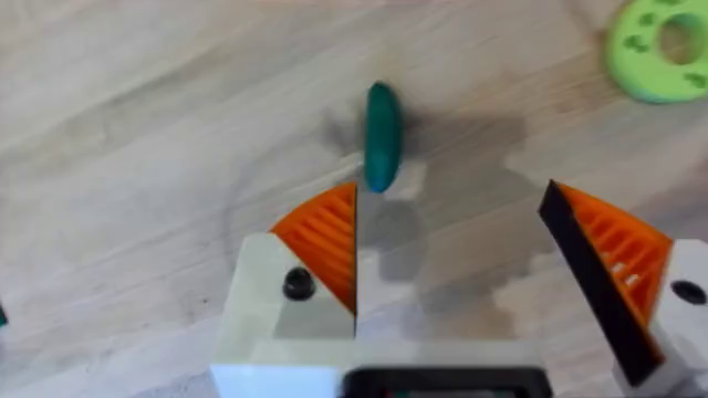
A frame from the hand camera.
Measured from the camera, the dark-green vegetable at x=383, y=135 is 32.0 centimetres away.
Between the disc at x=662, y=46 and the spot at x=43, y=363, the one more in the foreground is the disc at x=662, y=46.
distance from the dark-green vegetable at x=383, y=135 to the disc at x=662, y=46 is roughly 24.1 centimetres
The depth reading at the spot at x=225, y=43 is 37.7 centimetres.
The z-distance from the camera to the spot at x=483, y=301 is 34.8 centimetres.
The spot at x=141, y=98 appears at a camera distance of 38.4 centimetres.
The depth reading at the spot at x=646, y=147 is 33.4 centimetres.
